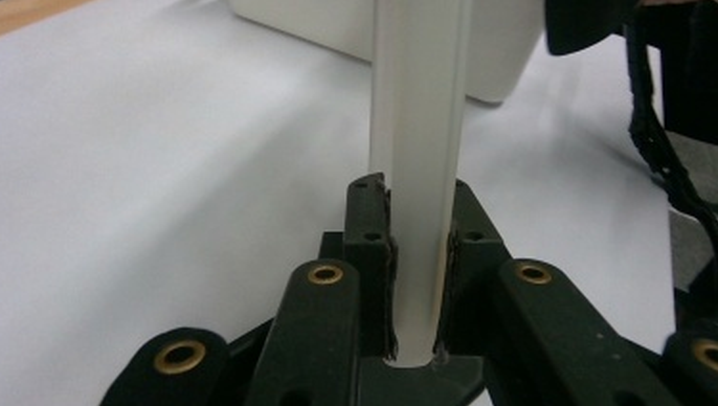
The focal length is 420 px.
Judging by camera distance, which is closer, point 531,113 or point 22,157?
point 22,157

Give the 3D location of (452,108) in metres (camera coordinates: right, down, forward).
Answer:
(0.015, -0.015, 0.066)

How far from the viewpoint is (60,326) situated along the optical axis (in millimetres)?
185

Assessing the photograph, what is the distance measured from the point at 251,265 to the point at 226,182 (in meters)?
0.06

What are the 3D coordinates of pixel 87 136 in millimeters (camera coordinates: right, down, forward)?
(-171, -42, 263)

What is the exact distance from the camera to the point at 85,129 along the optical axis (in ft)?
0.88

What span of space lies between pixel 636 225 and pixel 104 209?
319mm

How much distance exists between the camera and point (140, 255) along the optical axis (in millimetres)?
212

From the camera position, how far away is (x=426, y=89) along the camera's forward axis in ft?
0.21

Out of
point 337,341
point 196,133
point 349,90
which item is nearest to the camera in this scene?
point 337,341

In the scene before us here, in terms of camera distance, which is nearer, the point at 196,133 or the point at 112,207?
the point at 112,207

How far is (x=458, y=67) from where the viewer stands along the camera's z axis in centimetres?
6.3

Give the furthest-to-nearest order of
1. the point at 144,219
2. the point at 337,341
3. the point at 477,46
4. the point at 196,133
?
the point at 477,46
the point at 196,133
the point at 144,219
the point at 337,341

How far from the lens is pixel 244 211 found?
23.7 centimetres

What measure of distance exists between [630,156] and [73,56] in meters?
0.43

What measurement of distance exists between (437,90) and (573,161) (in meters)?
0.27

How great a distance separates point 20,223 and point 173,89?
13.4cm

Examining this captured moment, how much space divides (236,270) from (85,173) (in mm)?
115

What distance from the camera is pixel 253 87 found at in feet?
1.03

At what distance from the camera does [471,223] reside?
0.09 meters

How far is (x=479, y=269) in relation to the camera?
0.254 feet

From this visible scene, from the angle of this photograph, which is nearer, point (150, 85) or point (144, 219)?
point (144, 219)

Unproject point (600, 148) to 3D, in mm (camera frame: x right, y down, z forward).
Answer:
(184, -42, 311)
